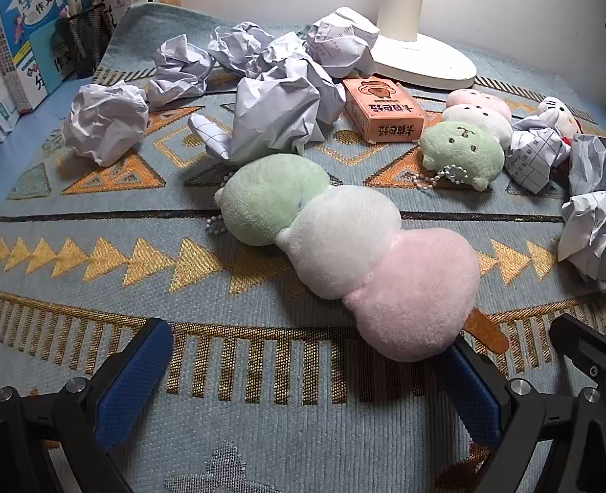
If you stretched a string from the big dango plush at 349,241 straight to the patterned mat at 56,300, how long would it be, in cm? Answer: 14.5 cm
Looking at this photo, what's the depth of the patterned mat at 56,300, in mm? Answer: 114 mm
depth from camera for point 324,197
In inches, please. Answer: 4.5 in
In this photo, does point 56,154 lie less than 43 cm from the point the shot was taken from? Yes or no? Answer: Yes
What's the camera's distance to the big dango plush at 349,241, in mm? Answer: 101 mm
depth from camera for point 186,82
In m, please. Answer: 0.193 m
